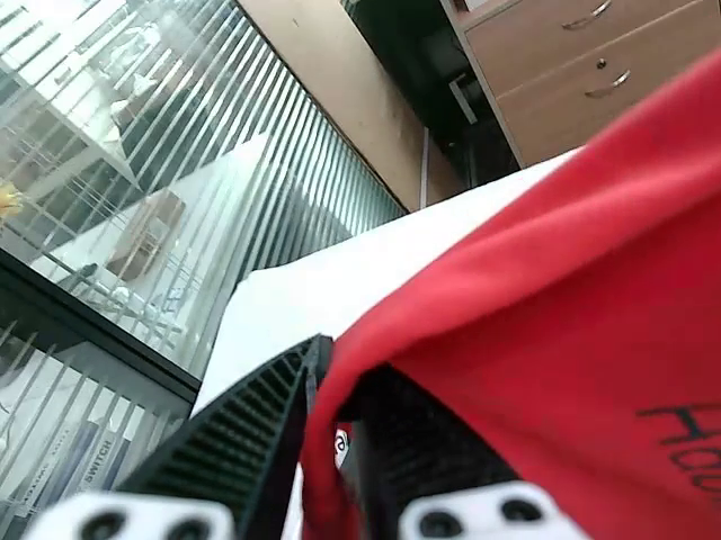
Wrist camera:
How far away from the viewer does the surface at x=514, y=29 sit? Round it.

120 centimeters

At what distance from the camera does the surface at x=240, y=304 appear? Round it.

78 centimeters

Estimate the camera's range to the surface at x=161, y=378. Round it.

72 centimeters

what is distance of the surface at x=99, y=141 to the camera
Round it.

86 centimeters

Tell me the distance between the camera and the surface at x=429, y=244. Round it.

61 centimeters

